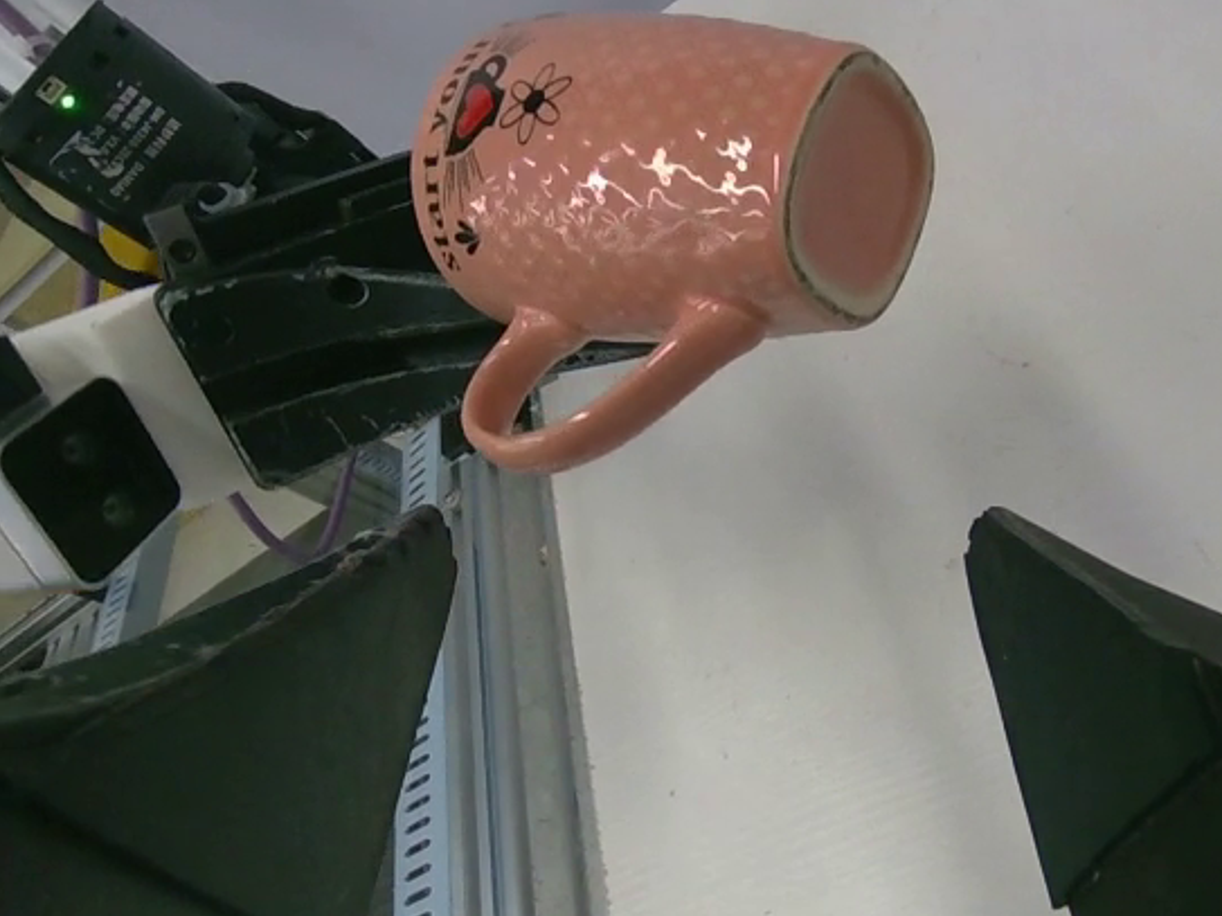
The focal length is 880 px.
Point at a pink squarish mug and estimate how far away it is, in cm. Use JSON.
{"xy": [703, 187], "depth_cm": 13.8}
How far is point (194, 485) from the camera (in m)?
0.231
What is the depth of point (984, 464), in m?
0.360
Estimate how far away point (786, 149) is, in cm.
13.2
